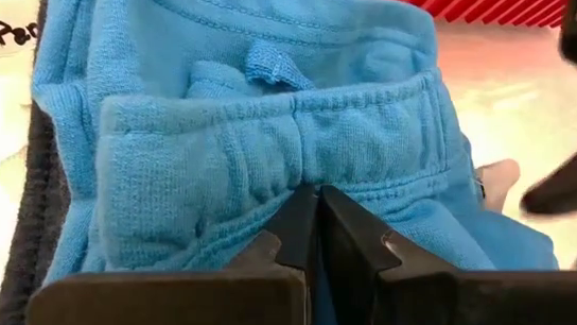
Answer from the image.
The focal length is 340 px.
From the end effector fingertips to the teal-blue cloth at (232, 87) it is 44 millimetres.
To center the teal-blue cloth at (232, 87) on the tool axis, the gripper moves 26 millimetres to the left and 36 millimetres up.
